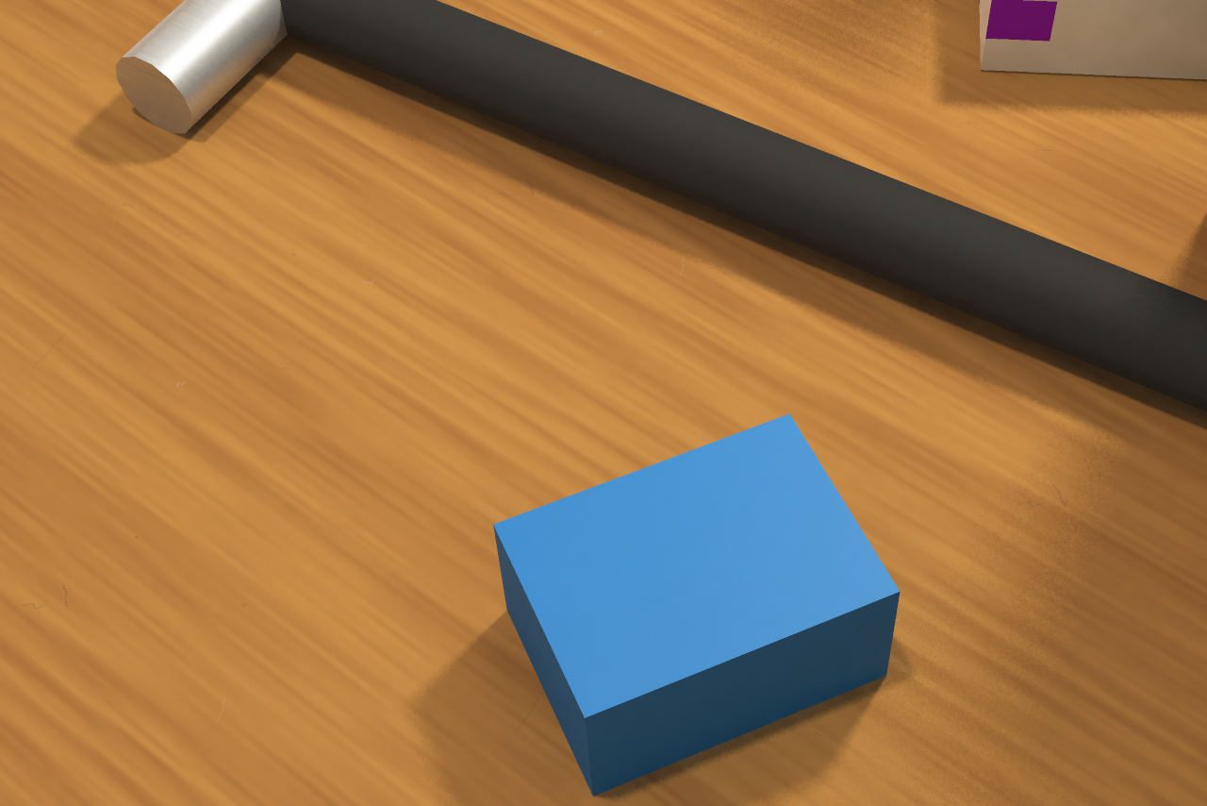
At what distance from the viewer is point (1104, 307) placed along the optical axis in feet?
1.459

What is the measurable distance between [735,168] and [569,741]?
0.160 m

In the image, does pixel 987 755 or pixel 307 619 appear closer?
pixel 987 755

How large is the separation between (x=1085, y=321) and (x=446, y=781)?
0.187 m

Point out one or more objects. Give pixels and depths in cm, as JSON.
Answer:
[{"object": "block", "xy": [695, 601], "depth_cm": 38.6}]

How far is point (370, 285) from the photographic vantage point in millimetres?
491

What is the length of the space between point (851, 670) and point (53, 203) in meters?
0.260

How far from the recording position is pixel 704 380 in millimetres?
466

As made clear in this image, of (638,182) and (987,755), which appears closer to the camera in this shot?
(987,755)

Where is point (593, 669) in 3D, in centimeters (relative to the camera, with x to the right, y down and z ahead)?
(-0.2, 5.4, 37.7)

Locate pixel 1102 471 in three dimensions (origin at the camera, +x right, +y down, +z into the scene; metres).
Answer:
(0.120, 0.016, 0.444)

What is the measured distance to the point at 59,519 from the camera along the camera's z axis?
1.472ft

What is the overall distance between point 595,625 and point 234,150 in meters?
0.209

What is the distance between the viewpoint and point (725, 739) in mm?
404

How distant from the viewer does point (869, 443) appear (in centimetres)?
45.2

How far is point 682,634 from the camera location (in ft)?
1.251

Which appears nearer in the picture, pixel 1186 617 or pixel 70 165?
pixel 1186 617

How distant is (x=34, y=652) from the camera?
0.426 m
